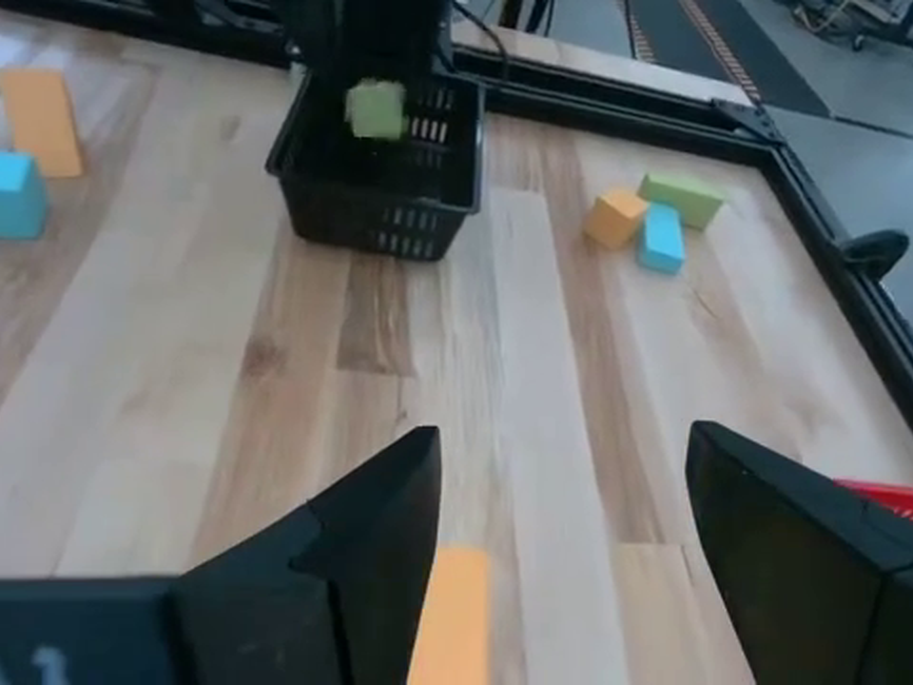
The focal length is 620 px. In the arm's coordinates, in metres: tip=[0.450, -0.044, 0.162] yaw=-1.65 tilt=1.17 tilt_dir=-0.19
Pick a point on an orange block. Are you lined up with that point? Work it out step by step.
Orange block: at (447, 609)
Spot straight below the gripper: below the image
Gap right in the image ~ 0.002 m
Gap up in the image ~ 0.026 m
Image right, in the arm's axes = (cos(yaw), sin(yaw)) = (cos(-1.65), sin(-1.65)) = (-0.079, -0.997)
Image up, in the arm's axes = (-sin(yaw), cos(yaw)) = (0.997, -0.079)
Move = gap right * image right + gap up * image up = 0.002 * (-0.079, -0.997) + 0.026 * (0.997, -0.079) = (0.026, -0.004) m
Goal = tip + move = (0.450, -0.044) + (0.026, -0.004) = (0.476, -0.048) m
Length of the move = sqrt(0.026**2 + (-0.004)**2) = 0.026 m
Lined up (within 0.02 m)? 0.026 >= 0.02, so no
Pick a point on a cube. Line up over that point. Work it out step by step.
Cube: at (373, 109)
Spot straight below the gripper: below the image
Gap right in the image ~ -0.077 m
Gap up in the image ~ 0.323 m
Image right, in the arm's axes = (cos(yaw), sin(yaw)) = (cos(-1.65), sin(-1.65)) = (-0.079, -0.997)
Image up, in the arm's axes = (-sin(yaw), cos(yaw)) = (0.997, -0.079)
Move = gap right * image right + gap up * image up = -0.077 * (-0.079, -0.997) + 0.323 * (0.997, -0.079) = (0.328, 0.051) m
Goal = tip + move = (0.450, -0.044) + (0.328, 0.051) = (0.778, 0.007) m
Length of the move = sqrt(0.328**2 + 0.051**2) = 0.332 m
Already lined up (within 0.02 m)? 0.332 >= 0.02, so no
